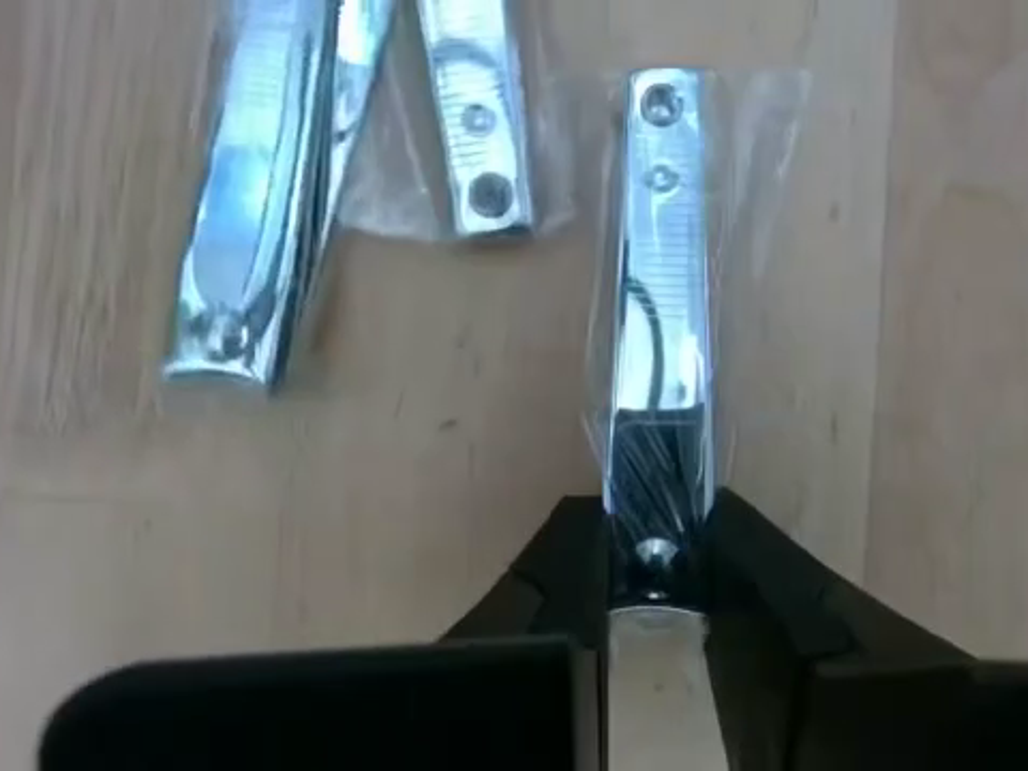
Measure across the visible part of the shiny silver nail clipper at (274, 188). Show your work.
True size: about 1.5 cm
Edges: (208, 175), (336, 202)
Size in pixels = sqrt((336 - 208)^2 + (202 - 175)^2) = 131 px
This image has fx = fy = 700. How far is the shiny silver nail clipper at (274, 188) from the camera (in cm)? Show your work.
Distance = focal length * true size / size in pixels = 700 * 1.5 / 131 = 8.0 cm
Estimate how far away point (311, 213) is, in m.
0.084
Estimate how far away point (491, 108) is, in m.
0.087
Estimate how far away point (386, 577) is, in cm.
9.0
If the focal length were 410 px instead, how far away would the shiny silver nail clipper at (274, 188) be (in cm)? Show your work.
Distance = focal length * true size / size in pixels = 410 * 1.5 / 131 = 4.7 cm
